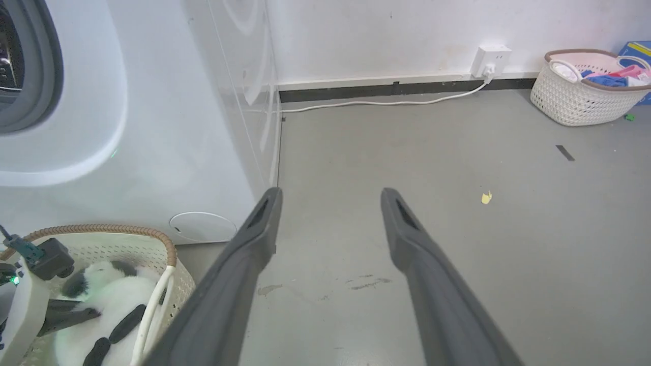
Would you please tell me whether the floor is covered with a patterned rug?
No, it's plain and grey.
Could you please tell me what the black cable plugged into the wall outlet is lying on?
The cable plugged into the wall outlet is actually white, and it lies on the grey floor.
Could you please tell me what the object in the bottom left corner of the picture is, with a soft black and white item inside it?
It is a white basket with a brown rim.
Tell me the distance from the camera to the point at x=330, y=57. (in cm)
about 75.6 centimetres
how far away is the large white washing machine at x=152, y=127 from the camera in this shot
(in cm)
about 27.5 centimetres
